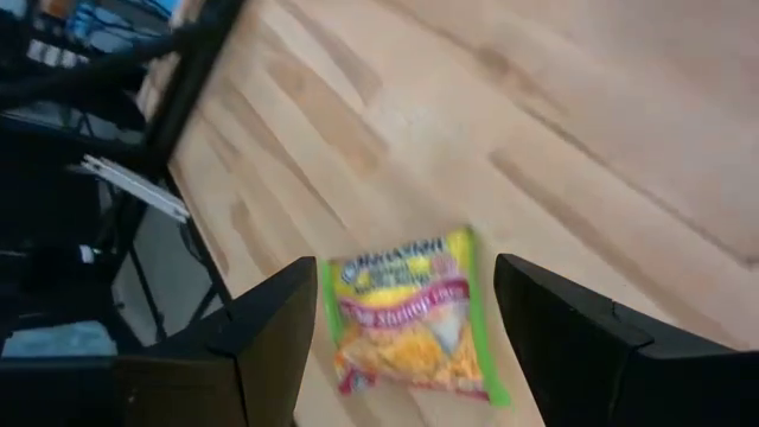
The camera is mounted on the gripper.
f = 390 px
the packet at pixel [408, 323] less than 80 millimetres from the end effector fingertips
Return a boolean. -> false
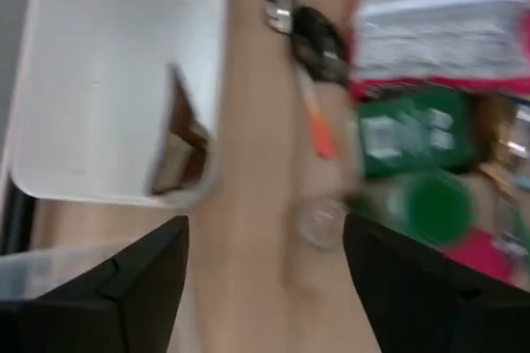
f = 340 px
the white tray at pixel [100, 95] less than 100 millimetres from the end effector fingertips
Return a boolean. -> false
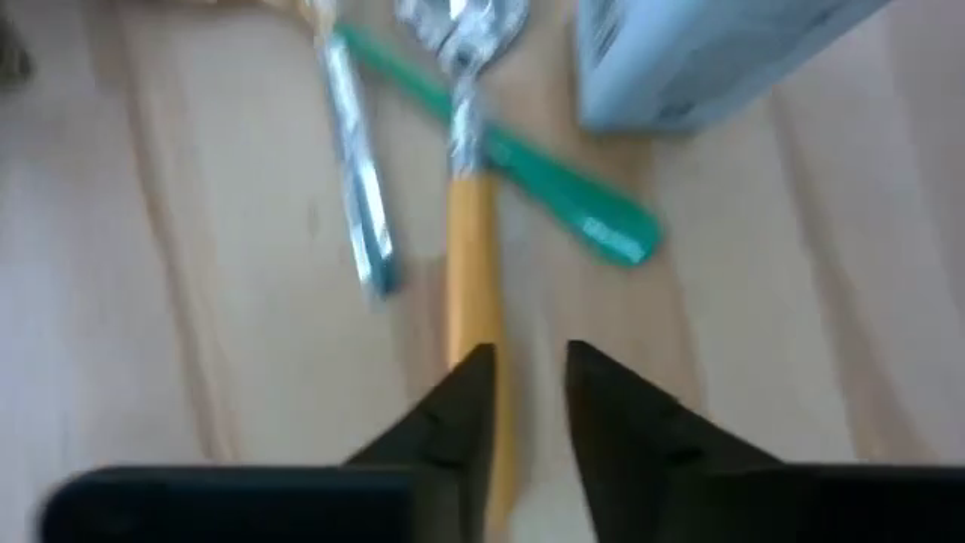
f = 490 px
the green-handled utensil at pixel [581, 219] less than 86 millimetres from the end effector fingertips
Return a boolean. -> true
